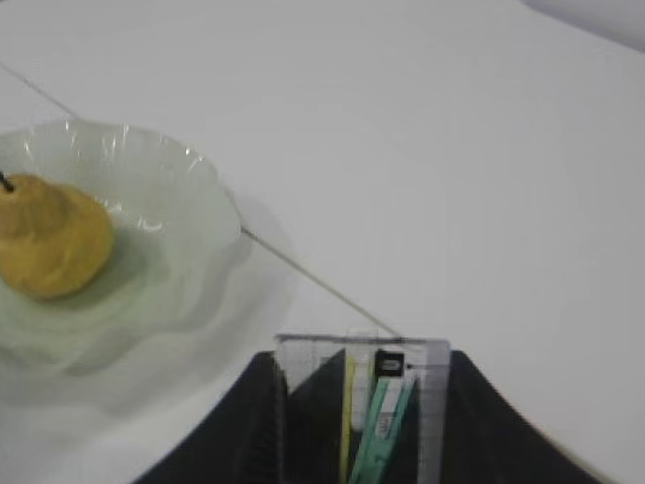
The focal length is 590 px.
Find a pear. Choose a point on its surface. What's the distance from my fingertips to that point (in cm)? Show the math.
Where the fingertips would meet: at (355, 368), depth ~ 12.1 cm
Pear: at (46, 234), depth ~ 36.4 cm
Ahead = object depth - fingertip depth = 36.4 - 12.1 = 24.3 cm
Right of the fingertips ~ -19.2 cm
Down from the fingertips ~ -3.2 cm
Distance = sqrt(ahead**2 + right**2 + down**2) = sqrt(24.3**2 + (-19.2)**2 + (-3.2)**2) = 31.1 cm
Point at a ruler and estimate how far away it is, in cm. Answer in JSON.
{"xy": [362, 436], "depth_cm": 10.8}
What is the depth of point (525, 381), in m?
0.396
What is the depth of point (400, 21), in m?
0.768
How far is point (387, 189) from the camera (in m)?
0.525
